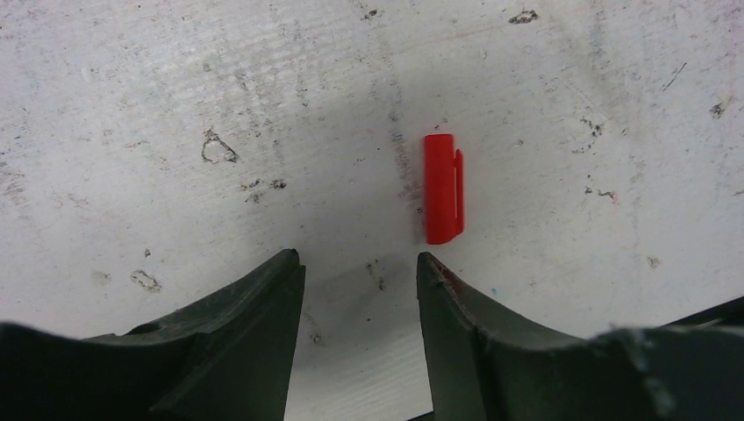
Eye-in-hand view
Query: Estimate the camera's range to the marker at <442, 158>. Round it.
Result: Roughly 15 cm.
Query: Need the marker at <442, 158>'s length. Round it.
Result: Estimated 4 cm.
